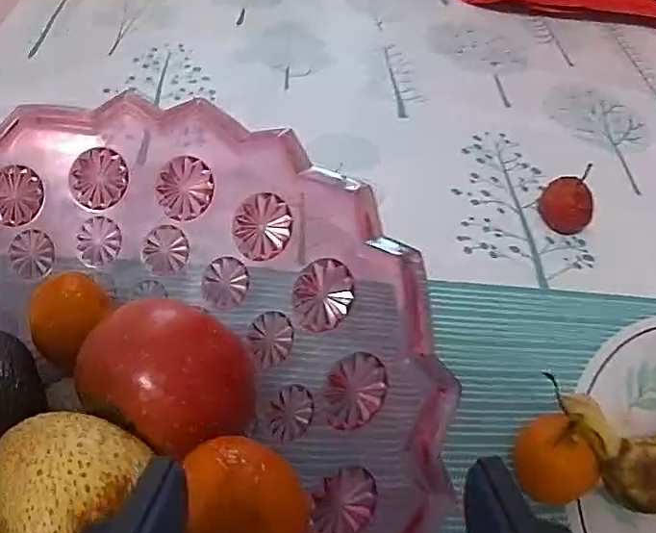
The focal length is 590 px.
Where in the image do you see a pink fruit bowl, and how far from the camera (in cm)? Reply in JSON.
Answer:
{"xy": [363, 231], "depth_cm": 22.3}

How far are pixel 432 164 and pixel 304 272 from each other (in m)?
0.149

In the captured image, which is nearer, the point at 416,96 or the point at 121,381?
the point at 121,381

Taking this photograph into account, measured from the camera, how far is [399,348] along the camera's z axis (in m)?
0.199

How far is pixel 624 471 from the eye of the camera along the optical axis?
0.203 meters

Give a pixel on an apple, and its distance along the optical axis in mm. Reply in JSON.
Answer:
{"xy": [165, 375], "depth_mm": 183}

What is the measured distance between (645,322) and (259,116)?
10.37 inches

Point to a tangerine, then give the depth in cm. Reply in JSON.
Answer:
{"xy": [555, 457], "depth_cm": 21.1}

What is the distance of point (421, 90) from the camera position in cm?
39.9

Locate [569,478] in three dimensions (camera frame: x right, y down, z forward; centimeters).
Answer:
(9.7, 8.3, 21.0)

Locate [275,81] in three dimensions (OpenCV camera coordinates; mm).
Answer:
(-36, -127, 389)

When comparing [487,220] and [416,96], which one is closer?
[487,220]

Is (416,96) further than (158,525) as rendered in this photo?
Yes

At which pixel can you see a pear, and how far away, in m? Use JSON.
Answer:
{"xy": [55, 486], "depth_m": 0.139}

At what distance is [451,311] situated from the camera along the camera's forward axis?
0.287m

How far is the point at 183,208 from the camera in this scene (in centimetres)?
26.1

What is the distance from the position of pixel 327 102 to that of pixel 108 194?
17.2cm

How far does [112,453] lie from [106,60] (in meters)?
0.333

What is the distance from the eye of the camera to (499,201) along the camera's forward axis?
339 millimetres

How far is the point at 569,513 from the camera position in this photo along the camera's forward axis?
226 millimetres

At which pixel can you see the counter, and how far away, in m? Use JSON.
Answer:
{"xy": [517, 87], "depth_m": 0.420}

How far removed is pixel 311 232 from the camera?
0.238 m
